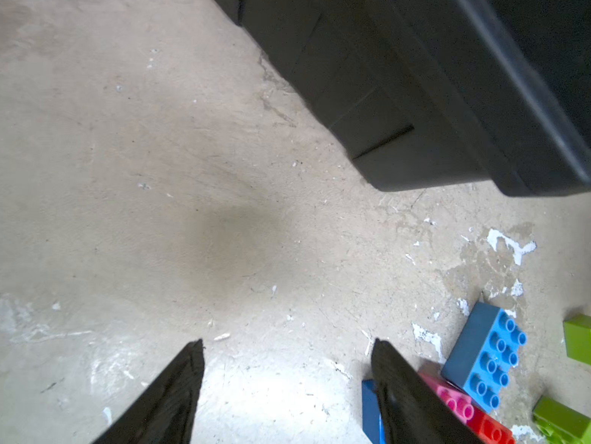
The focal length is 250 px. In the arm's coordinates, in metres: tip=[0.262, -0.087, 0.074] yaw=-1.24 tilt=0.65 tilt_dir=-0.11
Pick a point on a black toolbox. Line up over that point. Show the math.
Black toolbox: at (481, 87)
Going straight down, the gripper lands at: (259, 311)
Gap right in the picture ≈ 0.046 m
Gap up in the picture ≈ 0.082 m
Picture right, in the arm's axes = (cos(yaw), sin(yaw)) = (cos(-1.24), sin(-1.24)) = (0.325, -0.946)
Picture up, in the arm's axes = (-sin(yaw), cos(yaw)) = (0.946, 0.325)
Move = gap right × picture right + gap up × picture up = 0.046 × (0.325, -0.946) + 0.082 × (0.946, 0.325) = (0.093, -0.017) m
Target = tip + move = (0.262, -0.087) + (0.093, -0.017) = (0.355, -0.104) m
Distance to move = √(0.093² + (-0.017)²) = 0.095 m
Lined up before the move (within 0.02 m)? 0.095 ≥ 0.02, so no
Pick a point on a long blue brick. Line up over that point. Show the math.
Long blue brick: at (485, 355)
Going straight down, the gripper lands at: (259, 311)
Gap right in the picture ≈ 0.160 m
Gap up in the picture ≈ -0.037 m
Picture right, in the arm's axes = (cos(yaw), sin(yaw)) = (cos(-1.24), sin(-1.24)) = (0.325, -0.946)
Picture up, in the arm's axes = (-sin(yaw), cos(yaw)) = (0.946, 0.325)
Move = gap right × picture right + gap up × picture up = 0.160 × (0.325, -0.946) + (-0.037) × (0.946, 0.325) = (0.017, -0.163) m
Target = tip + move = (0.262, -0.087) + (0.017, -0.163) = (0.279, -0.250) m
Distance to move = √(0.017² + (-0.163)²) = 0.164 m
Lined up before the move (within 0.02 m)? 0.164 ≥ 0.02, so no
